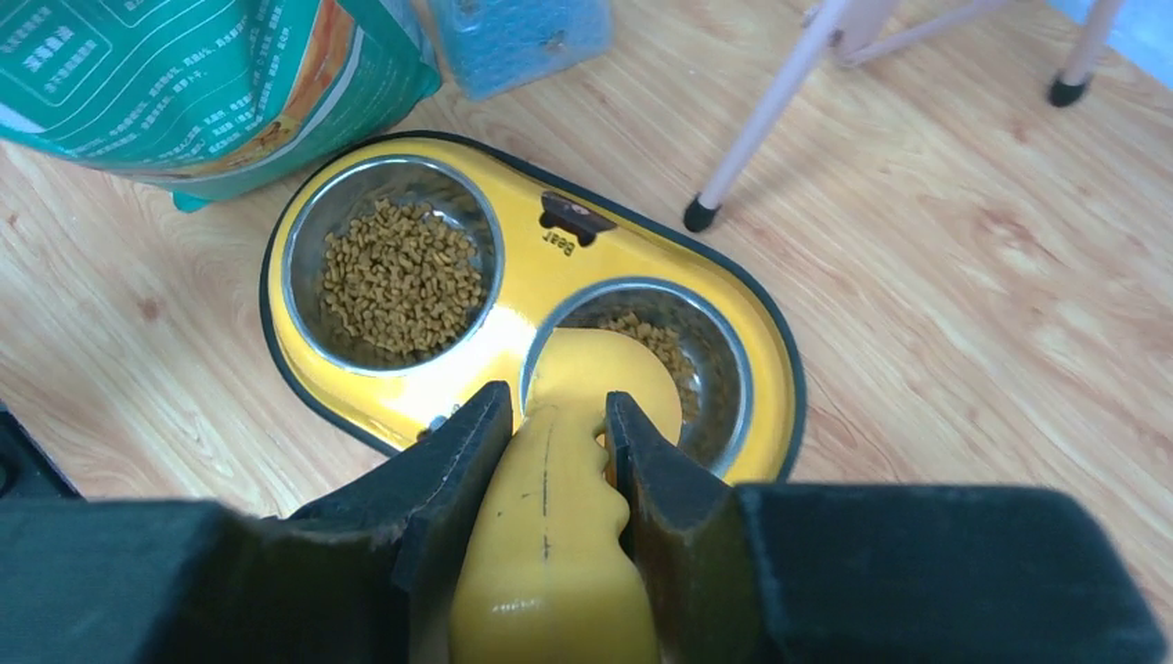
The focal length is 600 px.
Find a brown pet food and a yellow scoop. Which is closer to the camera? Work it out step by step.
Brown pet food: pixel (401, 277), depth ≈ 38.2 cm
Yellow scoop: pixel (551, 605), depth ≈ 7.4 cm
Compare the depths: 7.4 < 38.2
Closer: yellow scoop
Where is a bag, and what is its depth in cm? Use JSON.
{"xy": [188, 96], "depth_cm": 24.1}
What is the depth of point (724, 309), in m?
0.350
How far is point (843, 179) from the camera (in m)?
0.400
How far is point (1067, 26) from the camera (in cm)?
40.8
